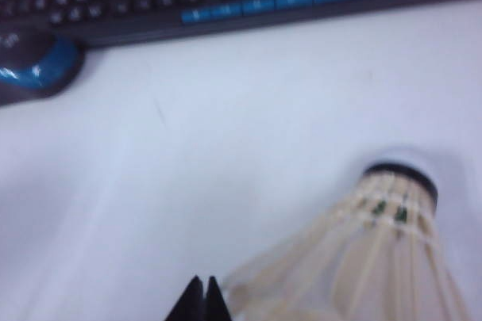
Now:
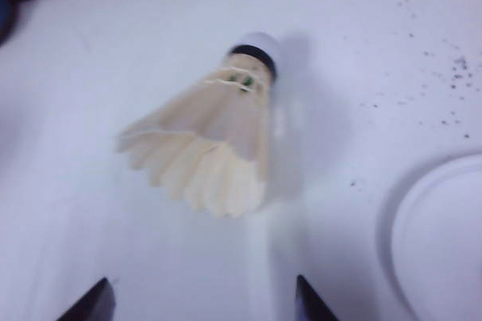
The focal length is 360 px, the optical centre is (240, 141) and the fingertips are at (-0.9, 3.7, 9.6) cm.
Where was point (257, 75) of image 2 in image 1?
[415, 204]
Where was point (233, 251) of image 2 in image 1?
out of view
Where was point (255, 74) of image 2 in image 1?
[411, 202]
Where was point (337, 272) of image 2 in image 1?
out of view
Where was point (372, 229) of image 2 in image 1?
out of view
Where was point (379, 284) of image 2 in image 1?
out of view
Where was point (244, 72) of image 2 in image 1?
[399, 201]
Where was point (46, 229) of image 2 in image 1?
out of view
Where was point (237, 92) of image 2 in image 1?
[396, 232]
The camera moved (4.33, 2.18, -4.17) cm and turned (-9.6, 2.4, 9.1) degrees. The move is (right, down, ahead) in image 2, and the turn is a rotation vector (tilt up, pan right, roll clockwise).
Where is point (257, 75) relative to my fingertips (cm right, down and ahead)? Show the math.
Match in image 1: (415, 204)
Lens distortion: small
Without the rotation = (415, 204) rotated by (9.6, -2.4, -9.1) degrees = (398, 116)
Parallax in x = 398 - 257 = 141 px
Pixels from centre = 398 - 240 = 158 px
Depth = (focal length * move right - pixels from centre * move ahead) / parallax = (360 * 4.33 - 158 * (-4.17)) / 141 = (1558.8 - (-658.86)) / 141 = 2217.66 / 141 = 15.7 cm
Right of the camera = (x - centre x) * depth / focal length = (257 - 240) * 15.7 / 360 = 0.7 cm
Down from the camera = (y - centre y) * depth / focal length = (75 - 141) * 15.7 / 360 = -2.9 cm
Offset = (right, down, depth) - fingertips = (0.7, -2.9, 15.7) - (-0.9, 3.7, 9.6) = (1.6, -6.6, 6.1) cm
Between the fingers? no
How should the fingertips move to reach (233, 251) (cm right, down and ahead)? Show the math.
Match in image 1: out of view, so can't triangulate
Depth ~ 15.3 cm
Right of the camera = (x - centre x) * depth / focal length = (233 - 240) * 15.3 / 360 = -0.3 cm
Down from the camera = (y - centre y) * depth / focal length = (251 - 141) * 15.3 / 360 = 4.7 cm
Offset = (right, down, depth) - fingertips = (-0.3, 4.7, 15.3) - (-0.9, 3.7, 9.6) = (0.6, 1.0, 5.7) cm
Between the fingers? no
